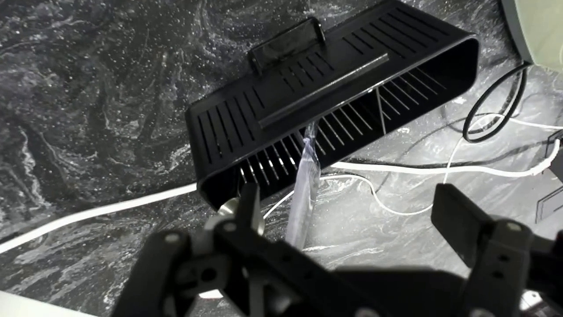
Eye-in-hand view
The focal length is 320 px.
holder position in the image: (286,97)
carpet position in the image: not in this picture
